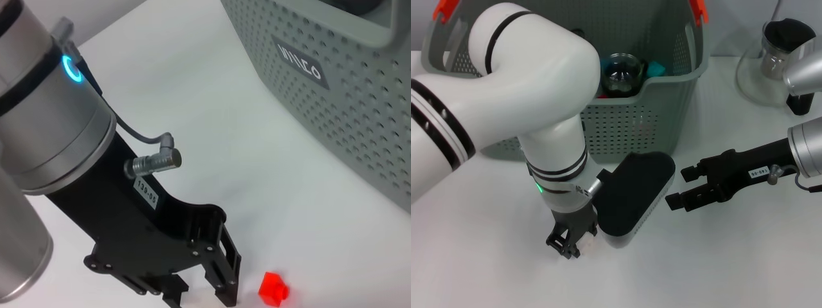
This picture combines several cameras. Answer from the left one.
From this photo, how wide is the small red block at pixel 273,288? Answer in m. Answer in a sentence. The physical width of the small red block at pixel 273,288 comes out to 0.019 meters.
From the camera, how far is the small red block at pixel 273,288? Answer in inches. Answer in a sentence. Along the camera's viewing axis, the small red block at pixel 273,288 is 11.8 inches out.
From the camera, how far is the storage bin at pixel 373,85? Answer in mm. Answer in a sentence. Seen from the camera, the storage bin at pixel 373,85 lies at a depth of 229 millimeters.
